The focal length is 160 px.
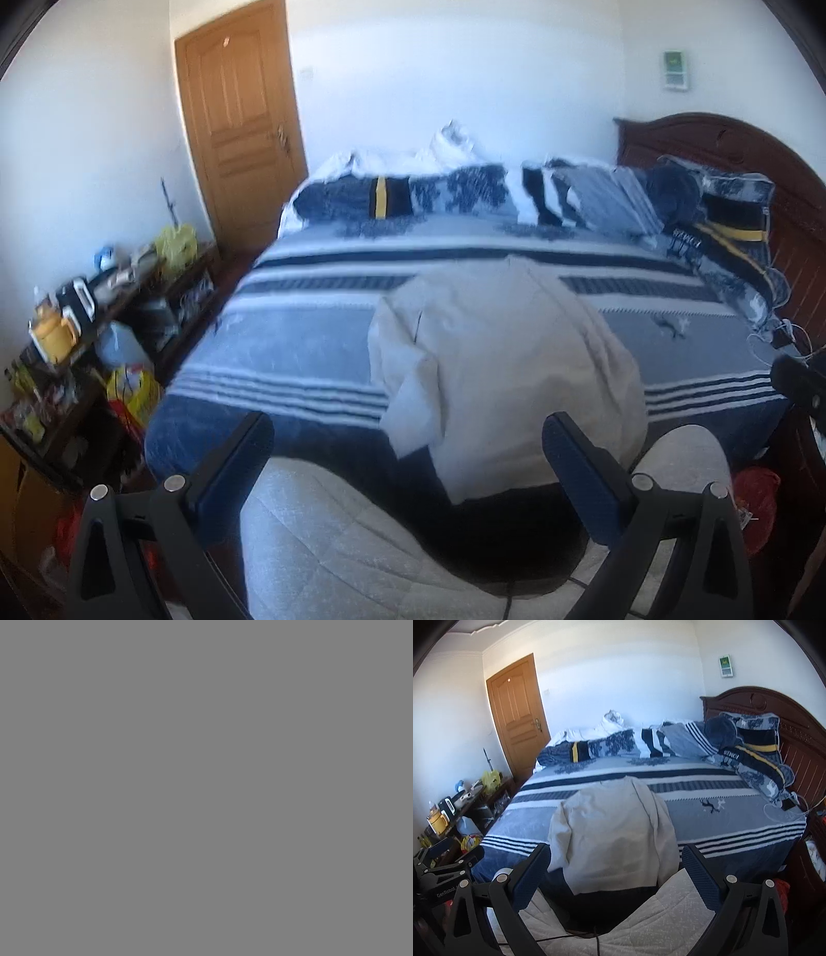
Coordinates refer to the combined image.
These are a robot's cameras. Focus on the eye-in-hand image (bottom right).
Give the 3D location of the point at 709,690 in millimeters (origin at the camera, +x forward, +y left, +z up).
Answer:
(1604, -1342, 1564)

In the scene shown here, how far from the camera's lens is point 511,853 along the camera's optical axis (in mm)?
559

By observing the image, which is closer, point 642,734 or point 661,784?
point 661,784

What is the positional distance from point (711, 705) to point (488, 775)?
300.5 cm

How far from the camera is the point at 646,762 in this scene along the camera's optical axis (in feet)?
3.703

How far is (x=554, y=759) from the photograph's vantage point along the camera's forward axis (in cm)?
132.8

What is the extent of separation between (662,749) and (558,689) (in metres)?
1.758

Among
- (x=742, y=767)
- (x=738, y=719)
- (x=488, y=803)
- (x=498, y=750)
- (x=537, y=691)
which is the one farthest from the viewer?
(x=498, y=750)

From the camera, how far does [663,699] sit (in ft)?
6.098

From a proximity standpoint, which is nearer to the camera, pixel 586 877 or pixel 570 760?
pixel 586 877

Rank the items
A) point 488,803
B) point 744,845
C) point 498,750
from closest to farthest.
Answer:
point 744,845
point 488,803
point 498,750

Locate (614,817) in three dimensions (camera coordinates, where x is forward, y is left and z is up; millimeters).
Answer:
(648, 12, -79)

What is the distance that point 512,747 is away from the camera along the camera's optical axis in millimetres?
2179

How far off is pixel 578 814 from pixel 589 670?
2054 millimetres

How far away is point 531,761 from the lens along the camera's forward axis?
2356mm

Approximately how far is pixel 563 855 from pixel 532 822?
34.4cm

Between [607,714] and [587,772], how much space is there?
0.728 meters

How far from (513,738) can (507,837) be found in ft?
7.234

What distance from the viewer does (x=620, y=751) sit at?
4.187 ft

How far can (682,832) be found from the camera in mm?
563

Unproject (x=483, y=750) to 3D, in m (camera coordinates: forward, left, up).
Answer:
(1.590, 1.894, 0.682)

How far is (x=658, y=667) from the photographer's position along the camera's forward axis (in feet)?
5.217

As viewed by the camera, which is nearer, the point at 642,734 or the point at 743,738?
the point at 743,738
